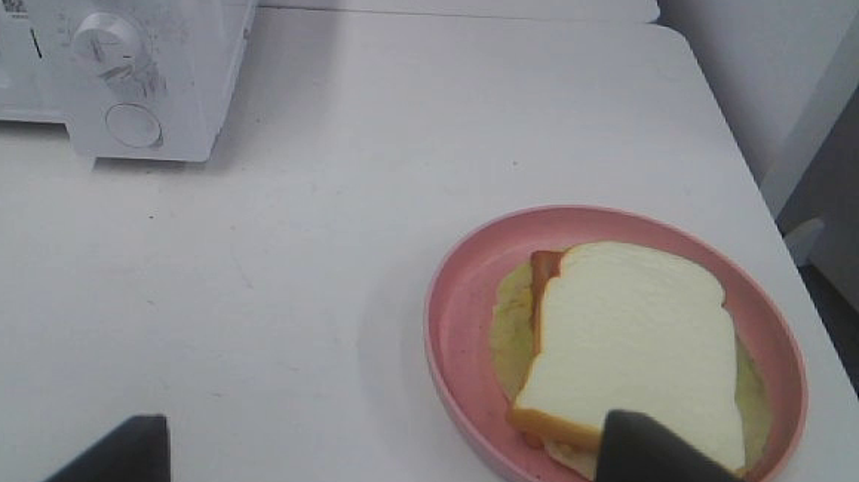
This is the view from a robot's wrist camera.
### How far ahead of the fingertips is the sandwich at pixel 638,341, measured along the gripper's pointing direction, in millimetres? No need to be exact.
246

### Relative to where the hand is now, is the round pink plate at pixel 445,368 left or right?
right

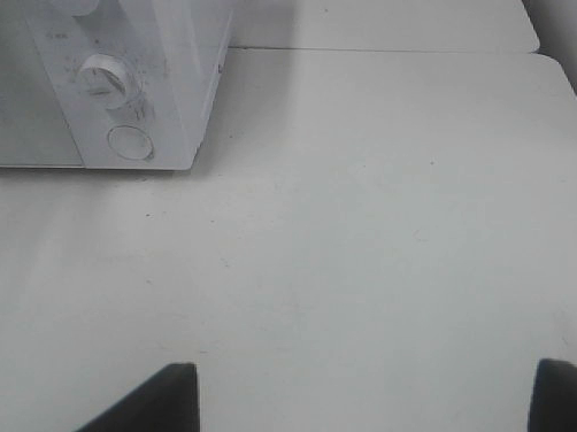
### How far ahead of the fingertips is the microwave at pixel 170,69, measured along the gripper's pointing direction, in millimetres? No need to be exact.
367

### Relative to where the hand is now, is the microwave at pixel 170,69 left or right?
left

